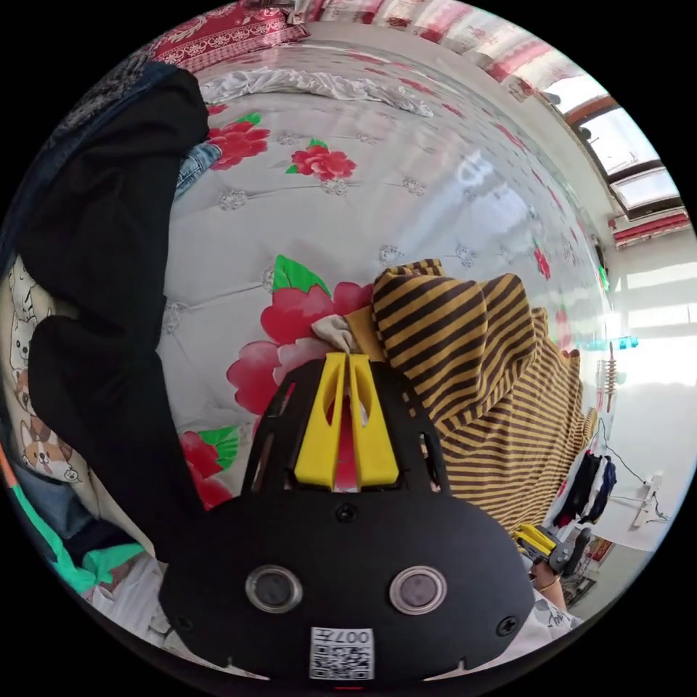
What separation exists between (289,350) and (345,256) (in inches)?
4.13

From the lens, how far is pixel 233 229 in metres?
0.160

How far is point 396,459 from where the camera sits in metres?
0.065

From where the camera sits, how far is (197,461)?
0.143m

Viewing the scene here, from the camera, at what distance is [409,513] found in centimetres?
4.5

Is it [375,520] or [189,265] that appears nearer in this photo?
[375,520]

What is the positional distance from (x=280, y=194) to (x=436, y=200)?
208 mm

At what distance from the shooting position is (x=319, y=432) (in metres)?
0.074

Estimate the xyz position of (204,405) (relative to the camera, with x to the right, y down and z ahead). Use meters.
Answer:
(-0.129, 0.045, 0.149)

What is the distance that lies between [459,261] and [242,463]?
32.9 centimetres

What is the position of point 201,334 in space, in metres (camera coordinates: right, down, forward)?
(-0.131, -0.017, 0.151)

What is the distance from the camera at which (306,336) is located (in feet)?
0.569

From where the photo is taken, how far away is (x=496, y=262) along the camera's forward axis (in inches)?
9.67

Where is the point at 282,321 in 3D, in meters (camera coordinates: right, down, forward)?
(-0.058, -0.028, 0.169)

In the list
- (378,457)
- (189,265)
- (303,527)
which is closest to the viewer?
(303,527)

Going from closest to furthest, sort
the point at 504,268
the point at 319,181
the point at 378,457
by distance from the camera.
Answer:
1. the point at 378,457
2. the point at 319,181
3. the point at 504,268

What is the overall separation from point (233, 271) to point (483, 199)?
0.412m

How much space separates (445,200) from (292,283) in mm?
256

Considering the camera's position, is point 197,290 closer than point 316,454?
No

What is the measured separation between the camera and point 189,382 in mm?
146

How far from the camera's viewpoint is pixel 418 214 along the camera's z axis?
0.697 ft

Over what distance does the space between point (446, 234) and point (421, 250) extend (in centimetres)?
6.0

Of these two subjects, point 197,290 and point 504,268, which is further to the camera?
point 504,268
